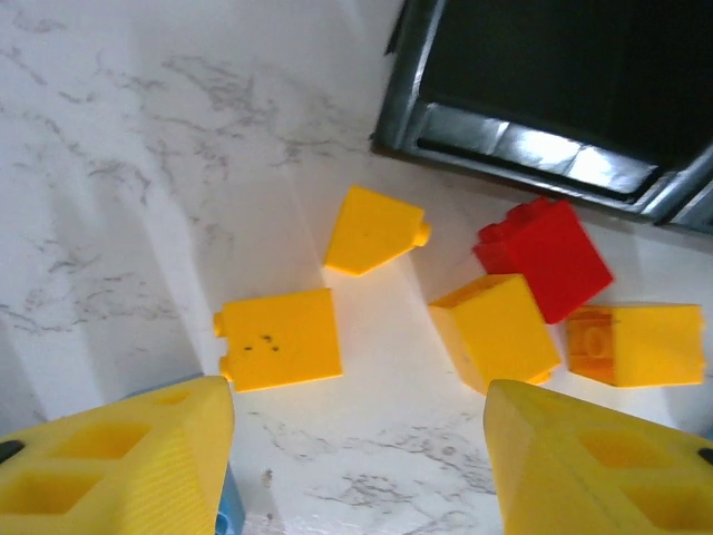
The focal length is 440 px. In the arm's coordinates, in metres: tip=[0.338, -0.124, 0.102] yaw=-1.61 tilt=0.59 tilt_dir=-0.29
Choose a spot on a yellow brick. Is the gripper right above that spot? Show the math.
Yellow brick: pixel (283, 342)
Spot straight below the gripper: (333, 358)
Offset right in the image ≈ -0.017 m
Offset up in the image ≈ 0.005 m
Image right, in the arm's axes = (cos(yaw), sin(yaw)) = (cos(-1.61), sin(-1.61)) = (-0.039, -0.999)
Image up, in the arm's axes = (-sin(yaw), cos(yaw)) = (0.999, -0.039)
Move = offset right × image right + offset up × image up = -0.017 × (-0.039, -0.999) + 0.005 × (0.999, -0.039) = (0.006, 0.017) m
New position = tip + move = (0.338, -0.124) + (0.006, 0.017) = (0.344, -0.107) m
Length of the move = √(0.006² + 0.017²) = 0.018 m
Lined up (within 0.02 m)? 0.018 < 0.02, so yes
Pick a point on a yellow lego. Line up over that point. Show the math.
Yellow lego: pixel (380, 227)
Spot straight below the gripper: (333, 358)
Offset right in the image ≈ 0.017 m
Offset up in the image ≈ 0.047 m
Image right, in the arm's axes = (cos(yaw), sin(yaw)) = (cos(-1.61), sin(-1.61)) = (-0.039, -0.999)
Image up, in the arm's axes = (-sin(yaw), cos(yaw)) = (0.999, -0.039)
Move = offset right × image right + offset up × image up = 0.017 × (-0.039, -0.999) + 0.047 × (0.999, -0.039) = (0.046, -0.019) m
New position = tip + move = (0.338, -0.124) + (0.046, -0.019) = (0.384, -0.143) m
Length of the move = √(0.046² + (-0.019)²) = 0.050 m
Lined up to begin with (within 0.02 m)? 0.050 ≥ 0.02, so no
